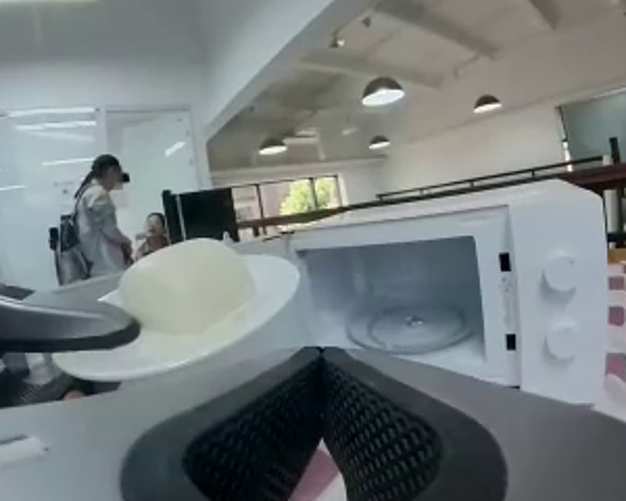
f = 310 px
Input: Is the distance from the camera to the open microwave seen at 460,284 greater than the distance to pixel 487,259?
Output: Yes
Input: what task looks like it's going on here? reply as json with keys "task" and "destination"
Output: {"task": "probably putting a plate with a pale, rounded item into the microwave, or taking it out", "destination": "unclear, possibly the open microwave"}
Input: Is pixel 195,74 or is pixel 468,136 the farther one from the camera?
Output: Pixel 468,136
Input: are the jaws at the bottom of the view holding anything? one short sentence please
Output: no, the two dark textured jaws look closed together with nothing visible between them.
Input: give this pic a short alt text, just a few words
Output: robot gripper view of a plated pale, rounded item beside an open microwave
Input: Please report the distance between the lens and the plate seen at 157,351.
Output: 0.157 m
